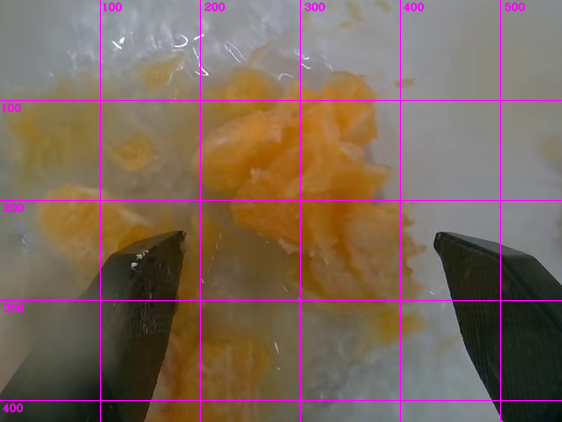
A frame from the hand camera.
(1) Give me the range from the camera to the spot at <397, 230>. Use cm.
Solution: Roughly 9.0 cm
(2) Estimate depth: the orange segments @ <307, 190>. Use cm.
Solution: Roughly 8.6 cm
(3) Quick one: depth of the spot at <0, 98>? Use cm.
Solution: Roughly 10.2 cm
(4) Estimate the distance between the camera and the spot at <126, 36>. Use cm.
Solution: Roughly 10.8 cm
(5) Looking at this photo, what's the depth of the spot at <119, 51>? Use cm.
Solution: Roughly 10.8 cm
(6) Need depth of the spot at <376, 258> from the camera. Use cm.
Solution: Roughly 9.0 cm
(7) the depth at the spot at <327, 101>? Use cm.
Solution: Roughly 9.5 cm
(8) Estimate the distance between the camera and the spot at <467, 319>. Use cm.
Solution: Roughly 8.7 cm
